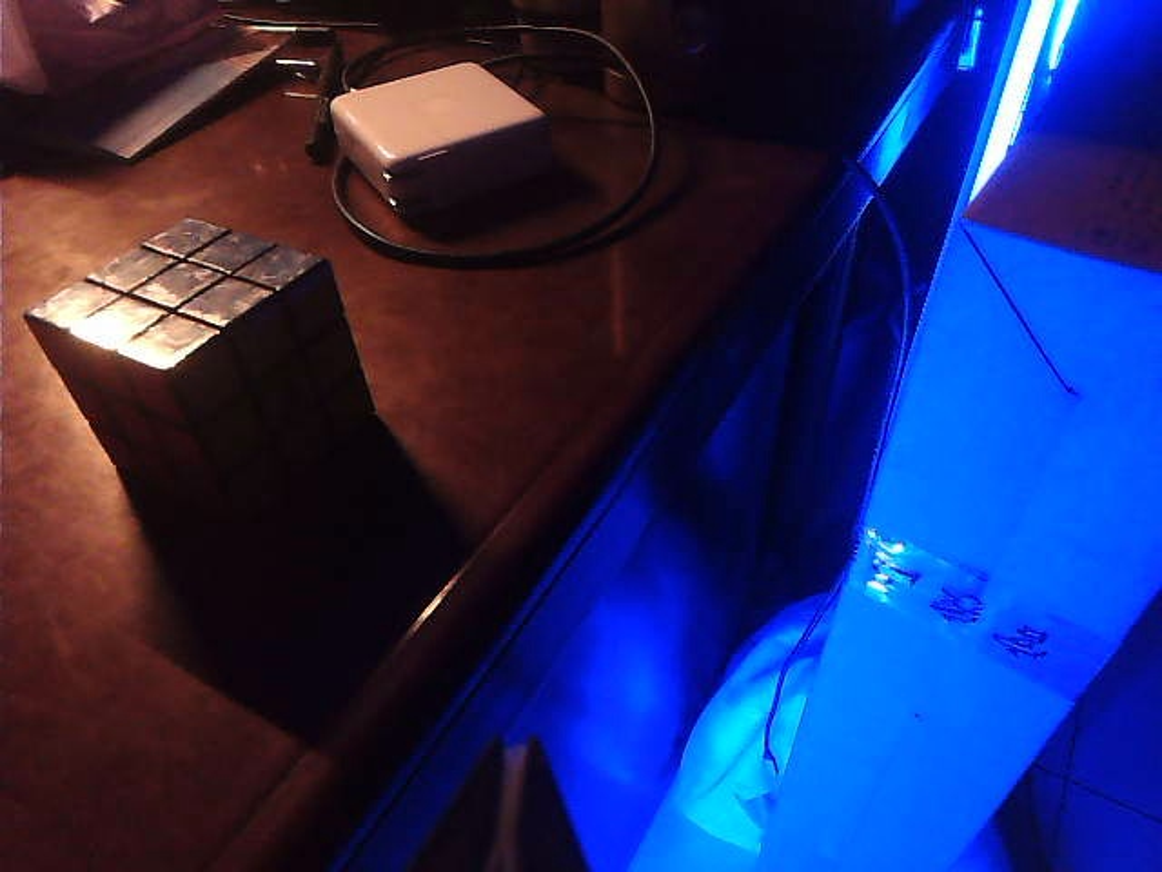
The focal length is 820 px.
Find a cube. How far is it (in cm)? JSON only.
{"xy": [204, 353], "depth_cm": 20.6}
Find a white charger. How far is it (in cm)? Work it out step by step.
Pixel: (442, 137)
Edge pixels: (353, 161), (541, 112)
Apparent size = √((541 − 353)² + (161 − 112)²) = 194 px
Physical size ≈ 8.8 cm
Distance from the camera = focal length × physical size / apparent size = 820 × 8.8 / 194 = 37.2 cm
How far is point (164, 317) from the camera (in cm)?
21.4
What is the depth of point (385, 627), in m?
0.212
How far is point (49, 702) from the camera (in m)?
0.200
